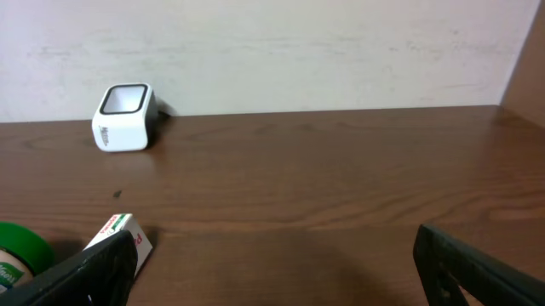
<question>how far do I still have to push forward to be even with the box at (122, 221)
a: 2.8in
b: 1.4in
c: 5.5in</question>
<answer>c: 5.5in</answer>
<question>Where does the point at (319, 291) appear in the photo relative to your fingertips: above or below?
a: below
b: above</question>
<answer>a: below</answer>
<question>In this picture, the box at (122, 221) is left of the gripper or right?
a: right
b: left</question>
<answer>b: left</answer>
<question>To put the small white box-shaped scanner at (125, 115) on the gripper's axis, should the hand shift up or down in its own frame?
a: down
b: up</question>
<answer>a: down</answer>
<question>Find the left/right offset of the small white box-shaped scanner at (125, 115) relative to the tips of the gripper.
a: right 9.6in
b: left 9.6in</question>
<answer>b: left 9.6in</answer>
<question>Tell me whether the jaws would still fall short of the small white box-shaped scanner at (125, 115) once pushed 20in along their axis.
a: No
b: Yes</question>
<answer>a: No</answer>
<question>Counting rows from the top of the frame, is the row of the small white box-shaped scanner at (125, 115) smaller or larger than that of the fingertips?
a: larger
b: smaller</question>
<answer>b: smaller</answer>
